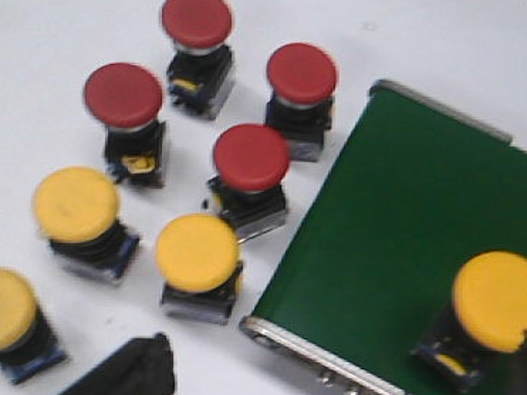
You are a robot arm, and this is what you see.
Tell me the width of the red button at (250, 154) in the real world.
3.6 centimetres
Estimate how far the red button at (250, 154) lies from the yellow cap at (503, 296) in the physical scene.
14.5 centimetres
